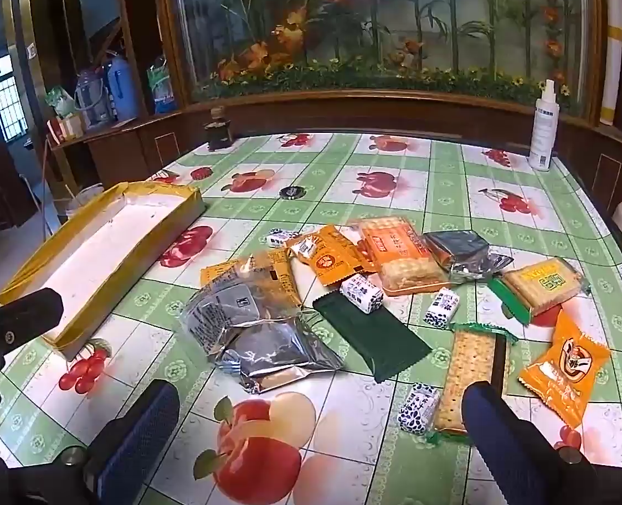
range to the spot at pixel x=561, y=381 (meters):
0.185
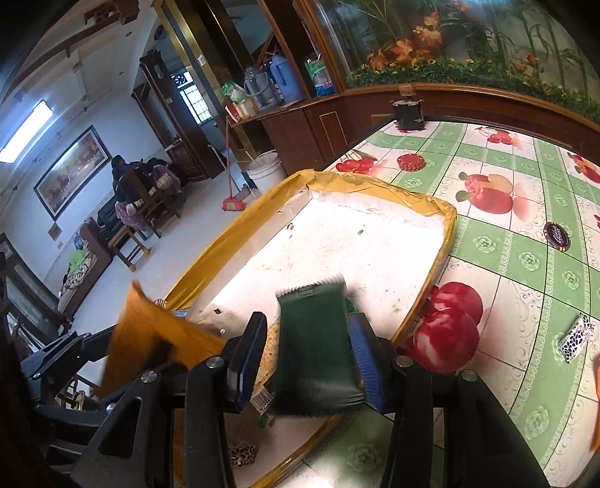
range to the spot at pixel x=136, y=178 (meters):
2.114
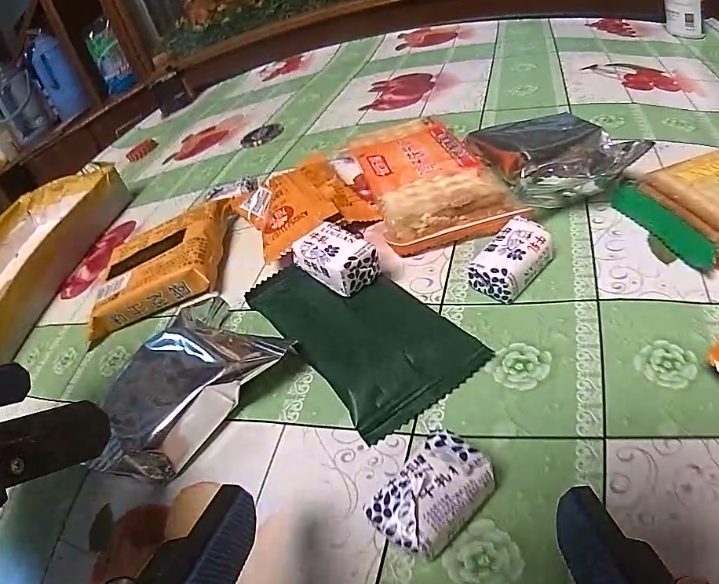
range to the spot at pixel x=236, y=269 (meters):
0.249
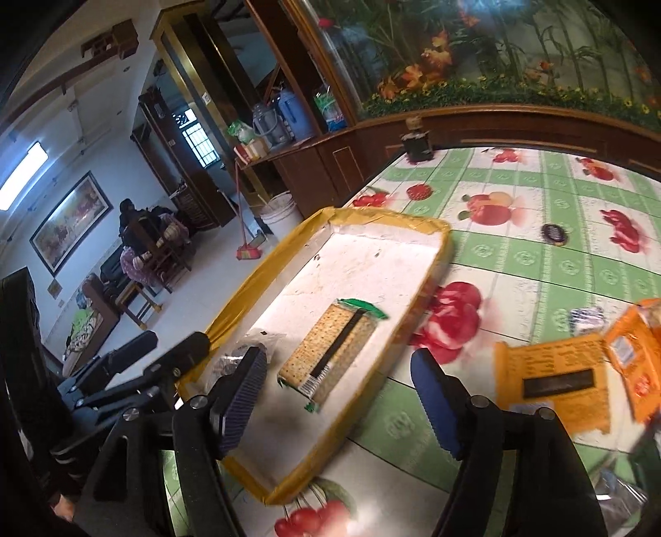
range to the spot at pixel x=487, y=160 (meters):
0.367
